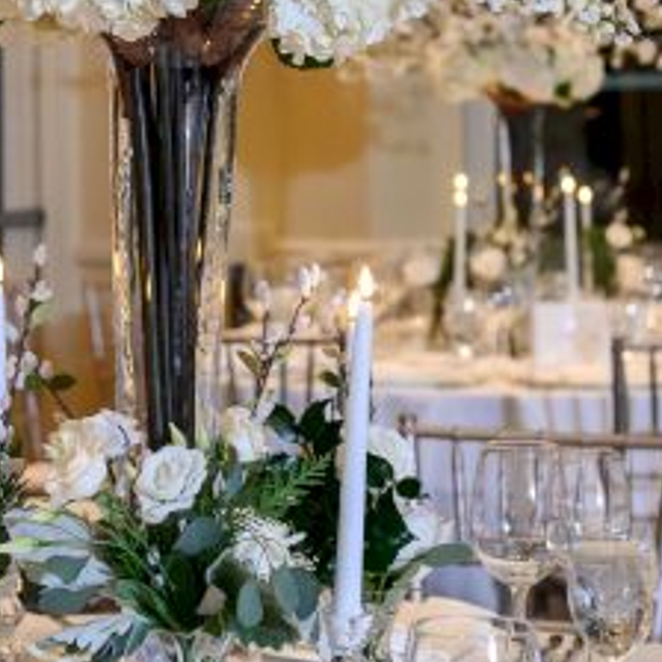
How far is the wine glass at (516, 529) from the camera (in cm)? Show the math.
Endpoints: (521, 437), (513, 617)
Real size ≈ 17.9 cm
Size in the image = √((521 − 513)² + (617 − 437)²) = 180 px
Focal length ≈ 2150 px
Distance = focal length × real size / size in the image = 2150 × 17.9 / 180 = 213.8 cm
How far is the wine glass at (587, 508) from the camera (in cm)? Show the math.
Endpoints: (565, 446), (565, 557)
Real size ≈ 10.9 cm
Size in the image = 557 − 446 = 111 px
Distance = focal length × real size / size in the image = 2150 × 10.9 / 111 = 211.1 cm
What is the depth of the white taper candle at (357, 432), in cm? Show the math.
Endpoints: (363, 268), (345, 639)
Real size ≈ 29.3 cm
Size in the image = √((363 − 345)² + (639 − 268)²) = 371 px
Distance = focal length × real size / size in the image = 2150 × 29.3 / 371 = 169.8 cm
